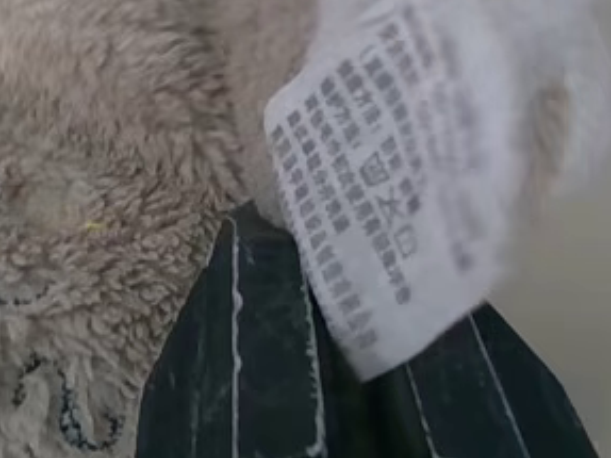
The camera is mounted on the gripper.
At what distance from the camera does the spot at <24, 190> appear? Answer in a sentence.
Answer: It's 102 mm away.
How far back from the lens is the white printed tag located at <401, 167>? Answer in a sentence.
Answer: The camera is 69 mm from the white printed tag located at <401, 167>.
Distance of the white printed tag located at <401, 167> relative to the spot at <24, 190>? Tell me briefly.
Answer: Just about 54 mm.
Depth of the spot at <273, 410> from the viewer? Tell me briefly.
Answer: Approximately 63 mm.
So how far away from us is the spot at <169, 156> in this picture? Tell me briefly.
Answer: 99 mm, roughly.
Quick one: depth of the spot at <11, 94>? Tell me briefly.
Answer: Estimated at 105 mm.
